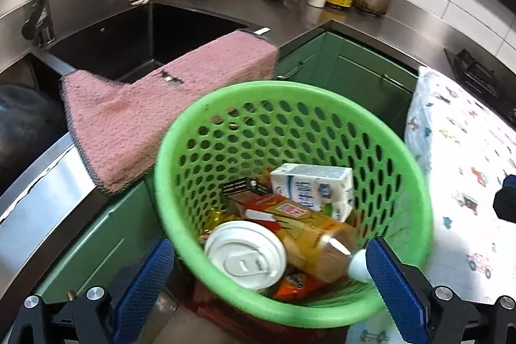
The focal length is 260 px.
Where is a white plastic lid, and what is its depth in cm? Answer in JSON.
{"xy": [243, 250], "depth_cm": 26.3}
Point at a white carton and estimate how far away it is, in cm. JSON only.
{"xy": [324, 189], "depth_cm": 32.3}
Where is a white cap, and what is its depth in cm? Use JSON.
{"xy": [357, 271], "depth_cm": 21.5}
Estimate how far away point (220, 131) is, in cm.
30.3
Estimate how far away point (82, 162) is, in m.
0.212
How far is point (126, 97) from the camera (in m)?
0.270
